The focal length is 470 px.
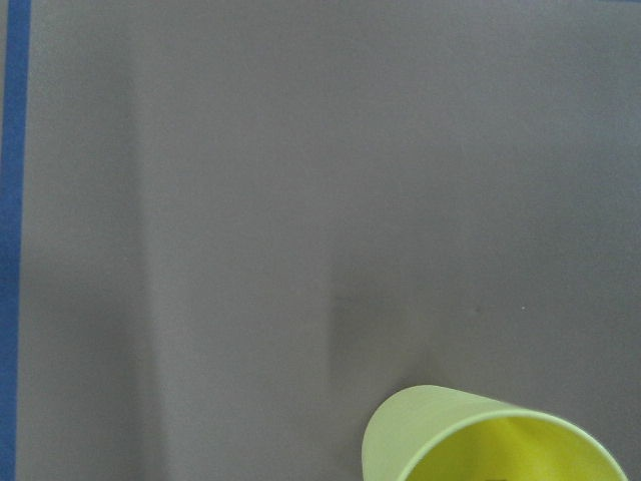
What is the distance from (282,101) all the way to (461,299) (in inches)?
4.81

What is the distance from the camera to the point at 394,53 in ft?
0.724

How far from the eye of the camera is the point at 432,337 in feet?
0.692

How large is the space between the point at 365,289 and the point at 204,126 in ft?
0.338

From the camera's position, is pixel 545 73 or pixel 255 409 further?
pixel 545 73

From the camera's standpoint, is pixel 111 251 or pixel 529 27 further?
pixel 529 27

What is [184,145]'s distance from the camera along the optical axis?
209 mm

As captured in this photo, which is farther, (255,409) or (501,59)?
(501,59)

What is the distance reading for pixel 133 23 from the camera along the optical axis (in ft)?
0.694

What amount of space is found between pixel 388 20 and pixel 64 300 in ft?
0.636

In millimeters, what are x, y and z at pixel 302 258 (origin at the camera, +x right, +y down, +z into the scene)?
(-8, 7, 209)

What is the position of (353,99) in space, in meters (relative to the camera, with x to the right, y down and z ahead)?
(0.015, -0.067, 0.217)

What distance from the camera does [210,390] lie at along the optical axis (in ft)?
0.660

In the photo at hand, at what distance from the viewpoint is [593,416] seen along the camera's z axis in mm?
214

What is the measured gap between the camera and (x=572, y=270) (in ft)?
0.719

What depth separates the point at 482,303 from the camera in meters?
0.214

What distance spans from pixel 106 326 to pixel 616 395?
23.3cm

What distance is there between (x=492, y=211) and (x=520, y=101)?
0.184ft

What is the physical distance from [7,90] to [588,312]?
282mm

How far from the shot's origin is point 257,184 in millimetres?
210

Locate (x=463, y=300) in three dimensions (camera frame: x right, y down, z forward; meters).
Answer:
(0.065, 0.026, 0.214)
